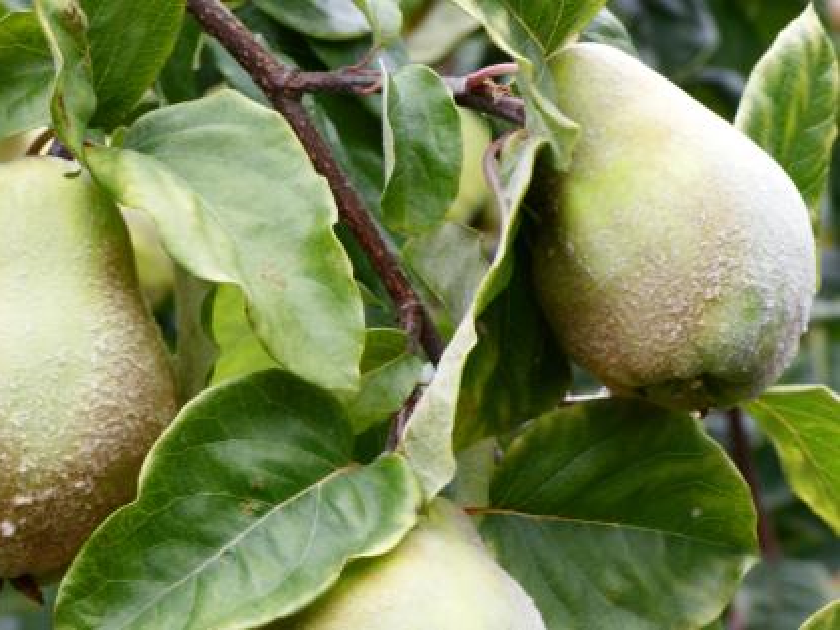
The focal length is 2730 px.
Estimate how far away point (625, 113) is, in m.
0.689
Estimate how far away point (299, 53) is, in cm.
84.0
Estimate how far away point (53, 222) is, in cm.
70.2
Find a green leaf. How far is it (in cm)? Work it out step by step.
Position in the image: (456, 357)
Endpoints: (428, 498), (528, 135)
Span in the image = √((528 - 428)² + (498 - 135)²) = 377 px
True span ≈ 9.0 cm
Depth = focal length × true span / span in the image = 2730 × 9.0 / 377 = 65.2 cm
